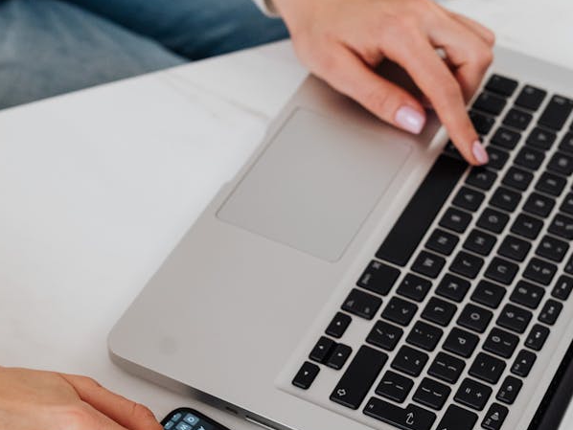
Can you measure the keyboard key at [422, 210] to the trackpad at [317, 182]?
Approx. 2.7 inches.
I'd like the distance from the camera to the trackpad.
Approx. 40.5 inches.
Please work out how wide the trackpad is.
Approx. 4.5 inches.
